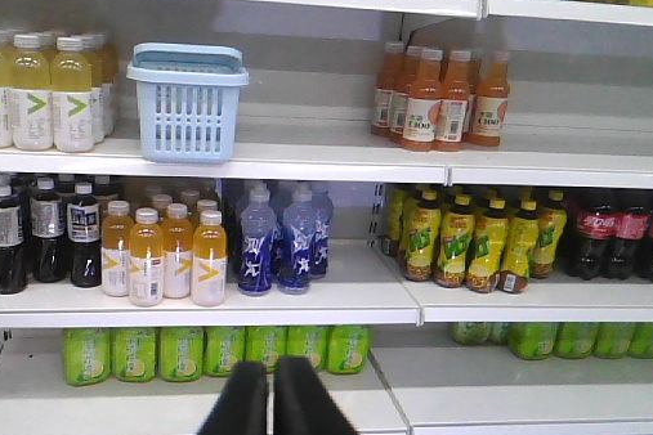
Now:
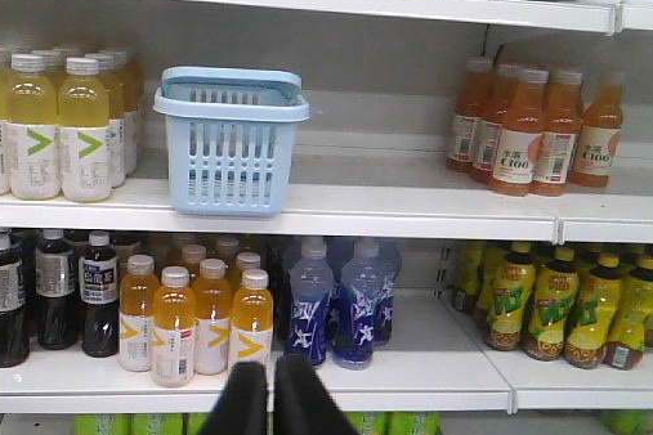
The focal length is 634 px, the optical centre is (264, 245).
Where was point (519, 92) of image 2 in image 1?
[421, 67]
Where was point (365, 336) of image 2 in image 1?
[302, 267]
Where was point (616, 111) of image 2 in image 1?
[503, 84]
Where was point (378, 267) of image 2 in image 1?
[312, 210]
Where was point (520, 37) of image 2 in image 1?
[430, 25]
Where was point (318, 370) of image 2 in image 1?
[265, 295]
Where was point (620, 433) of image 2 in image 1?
[522, 356]
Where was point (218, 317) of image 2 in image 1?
[182, 250]
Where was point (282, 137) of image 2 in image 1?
[228, 98]
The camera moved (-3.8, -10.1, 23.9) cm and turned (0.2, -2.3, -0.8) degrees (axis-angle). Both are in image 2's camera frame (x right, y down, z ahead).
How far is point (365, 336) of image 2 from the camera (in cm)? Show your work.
Same point in image 1: (302, 267)
Lens distortion: small
With the camera's turn undone = (302, 267) rotated by (-0.2, 2.3, 0.8) degrees = (327, 270)
Parallax in y = 270 - 336 = -66 px
Pixels from centre = 270 - 245 = 25 px
Depth = (focal length * move down - pixels from centre * move ahead) / parallax = (634 * (-10.1) - 25 * 23.9) / (-66) = (-6403.4 - 597.5) / (-66) = -7000.9 / (-66) = 106.1 cm
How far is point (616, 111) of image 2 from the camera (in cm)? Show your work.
Same point in image 1: (503, 84)
Lens distortion: small
With the camera's turn undone = (503, 84) rotated by (-0.2, 2.3, 0.8) degrees = (535, 87)
Parallax in x = 535 - 616 = -81 px
Pixels from centre = 535 - 264 = 271 px
Depth = (focal length * move right - pixels from centre * move ahead) / parallax = (634 * (-3.8) - 271 * 23.9) / (-81) = (-2409.2 - 6476.9) / (-81) = -8886.1 / (-81) = 109.7 cm
